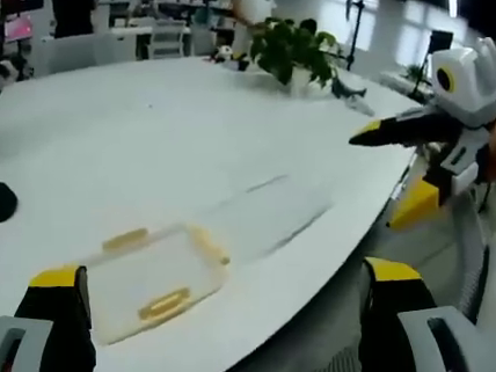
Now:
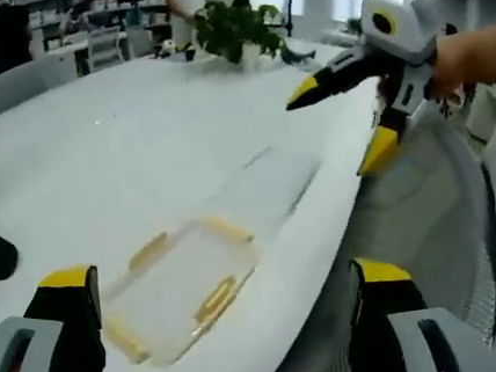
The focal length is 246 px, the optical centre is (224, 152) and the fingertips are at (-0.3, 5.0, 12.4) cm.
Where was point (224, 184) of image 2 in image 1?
[224, 201]
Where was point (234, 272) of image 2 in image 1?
[192, 287]
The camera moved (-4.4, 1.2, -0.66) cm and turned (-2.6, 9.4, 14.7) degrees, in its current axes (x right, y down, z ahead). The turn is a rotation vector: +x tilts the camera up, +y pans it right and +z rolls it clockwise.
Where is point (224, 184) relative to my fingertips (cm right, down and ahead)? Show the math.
Match in image 1: (224, 201)
Lens distortion: small
With the camera's turn undone = (224, 201) rotated by (2.6, -9.4, -14.7) degrees = (195, 194)
Shift in x = 195 − 224 = -29 px
Pixels from centre = 195 − 224 = -29 px
Depth = (focal length × move right − pixels from centre × move ahead) ÷ shift = (246 × (-4.4) − (-29) × (-0.66)) ÷ (-29) = (-1082.4 − 19.14) ÷ (-29) = -1101.54 ÷ (-29) = 38.0 cm
Right of the camera = (x − centre x) × depth ÷ focal length = (224 − 224) × 38.0 ÷ 246 = 0.0 cm
Down from the camera = (y − centre y) × depth ÷ focal length = (184 − 152) × 38.0 ÷ 246 = 4.9 cm
Offset = (right, down, depth) − fingertips = (0.0, 4.9, 38.0) − (-0.3, 5.0, 12.4) = (0.3, -0.1, 25.6) cm
Between the fingers? no
